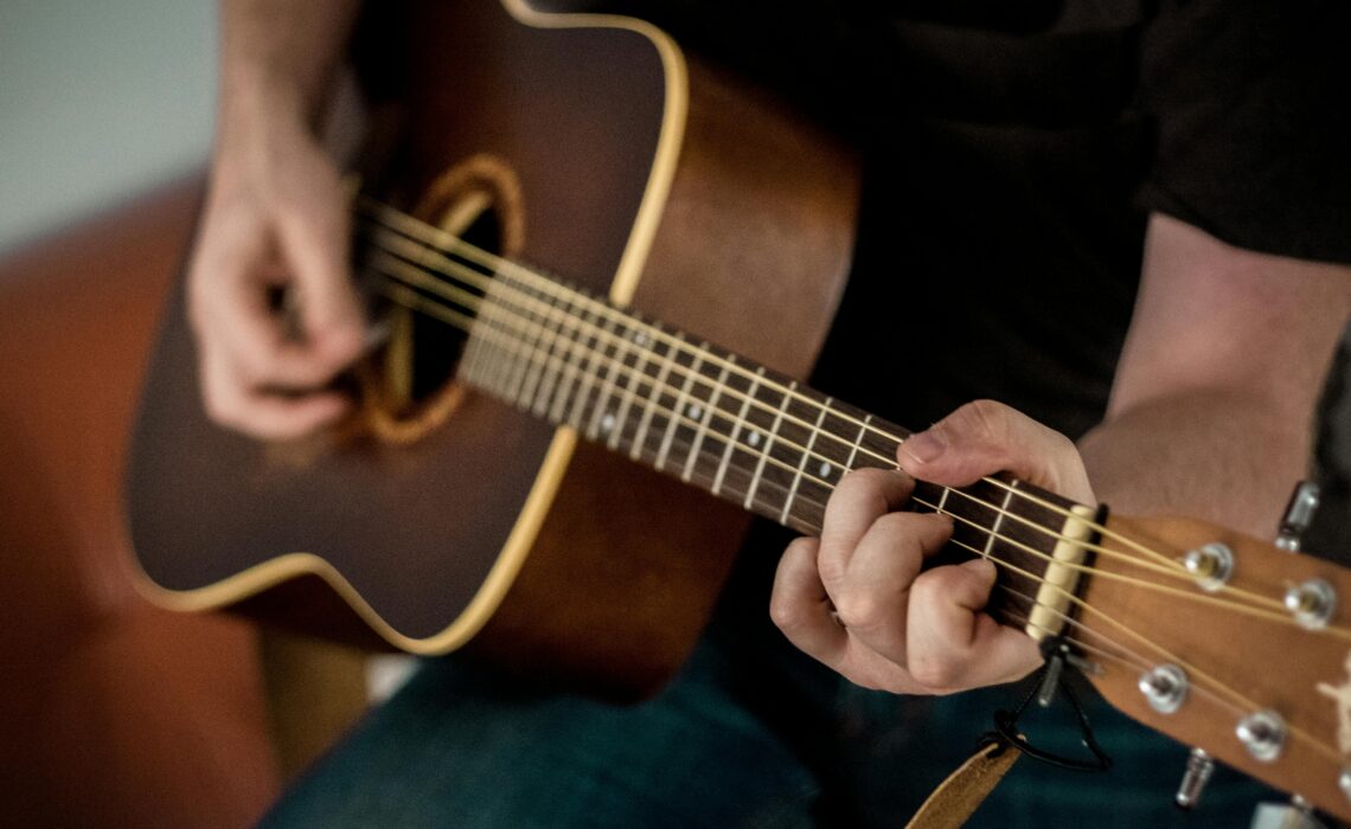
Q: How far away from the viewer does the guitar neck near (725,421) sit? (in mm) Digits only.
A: 525
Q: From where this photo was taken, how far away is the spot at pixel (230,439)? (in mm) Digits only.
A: 825
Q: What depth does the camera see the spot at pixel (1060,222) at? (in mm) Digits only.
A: 558
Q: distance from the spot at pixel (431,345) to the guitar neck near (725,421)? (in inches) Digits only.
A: 10
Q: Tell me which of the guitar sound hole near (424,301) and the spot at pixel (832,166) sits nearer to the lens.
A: spot at pixel (832,166)
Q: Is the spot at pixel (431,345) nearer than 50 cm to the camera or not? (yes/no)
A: No.
